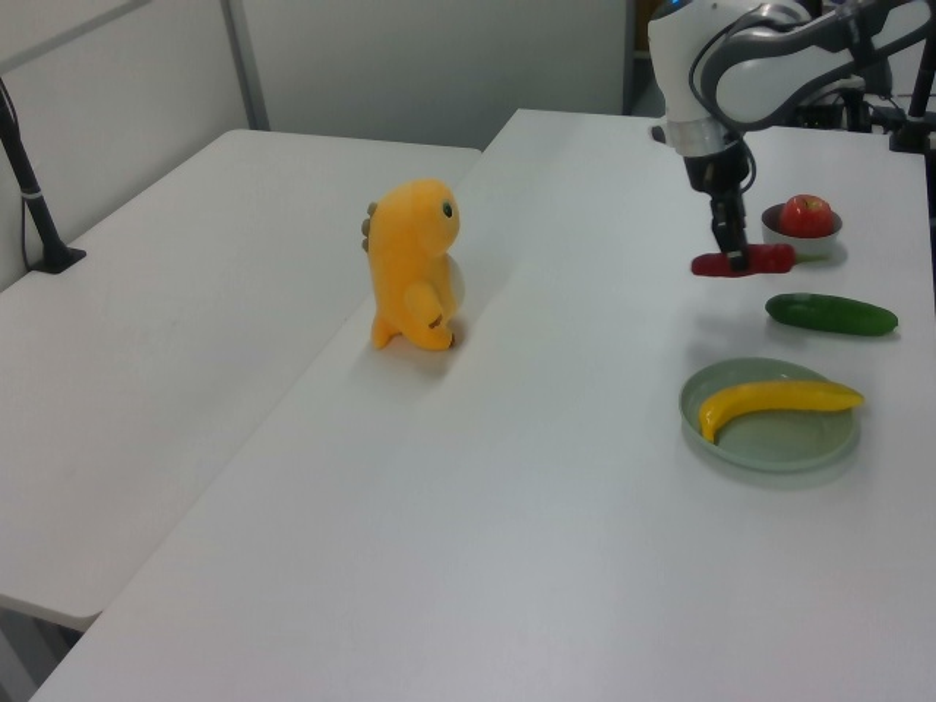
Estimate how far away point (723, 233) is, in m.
1.118
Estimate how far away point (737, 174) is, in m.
1.103
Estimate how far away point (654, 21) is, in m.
1.022
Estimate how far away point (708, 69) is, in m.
0.947
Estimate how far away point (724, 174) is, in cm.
109.9
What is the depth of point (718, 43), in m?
1.013
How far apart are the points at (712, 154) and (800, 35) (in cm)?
21.6
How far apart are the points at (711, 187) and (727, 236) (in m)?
0.065
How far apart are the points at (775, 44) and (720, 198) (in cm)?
24.6
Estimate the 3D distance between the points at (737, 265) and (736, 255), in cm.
1.6
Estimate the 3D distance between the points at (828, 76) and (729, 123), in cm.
10.8
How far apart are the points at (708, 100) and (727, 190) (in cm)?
17.8
